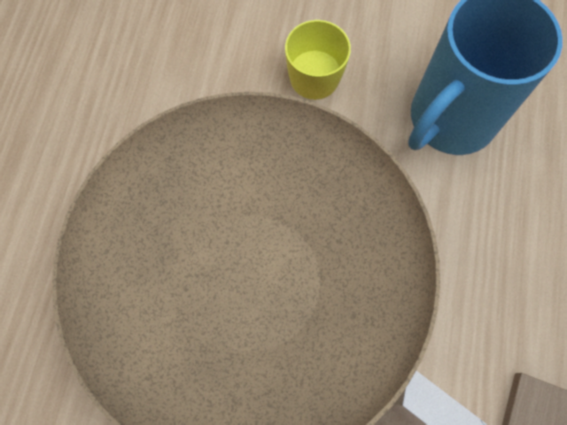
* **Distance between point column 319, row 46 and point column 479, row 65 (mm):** 134
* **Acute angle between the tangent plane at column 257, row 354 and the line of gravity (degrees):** 63
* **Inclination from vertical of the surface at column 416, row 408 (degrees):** 28
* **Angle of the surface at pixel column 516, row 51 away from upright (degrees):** 0
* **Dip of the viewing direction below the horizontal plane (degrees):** 72
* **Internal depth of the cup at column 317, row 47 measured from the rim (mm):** 36
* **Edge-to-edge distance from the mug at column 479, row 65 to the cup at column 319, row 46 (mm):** 60
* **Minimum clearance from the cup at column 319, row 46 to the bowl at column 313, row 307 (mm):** 40
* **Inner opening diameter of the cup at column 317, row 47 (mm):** 49
